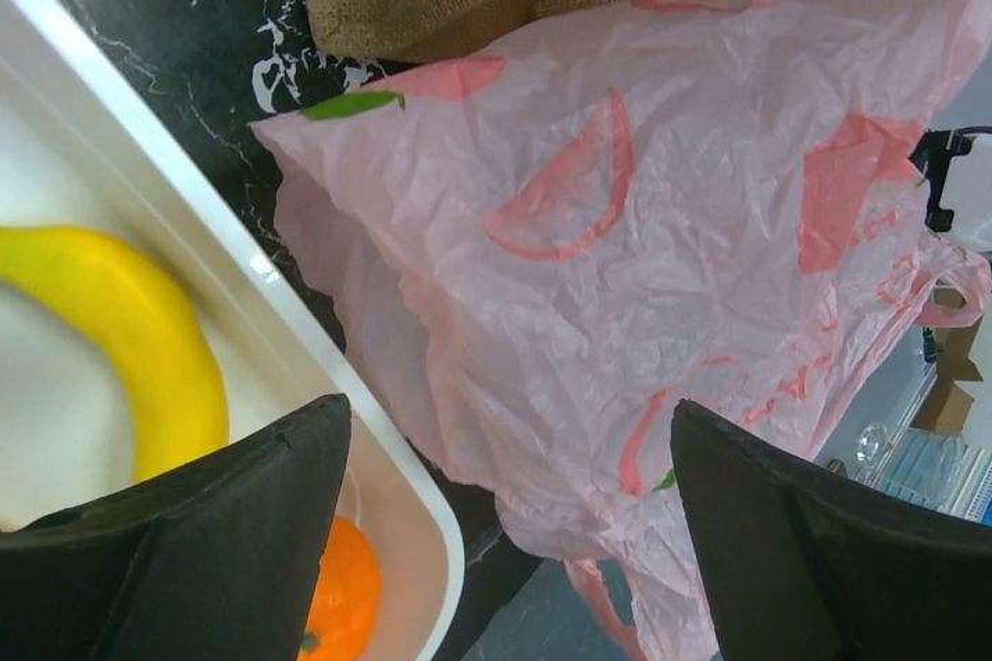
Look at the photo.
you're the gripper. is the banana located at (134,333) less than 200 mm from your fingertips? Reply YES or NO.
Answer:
YES
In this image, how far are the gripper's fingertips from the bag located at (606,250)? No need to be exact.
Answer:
about 57 mm
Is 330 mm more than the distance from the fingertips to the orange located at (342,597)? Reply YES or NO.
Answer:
YES
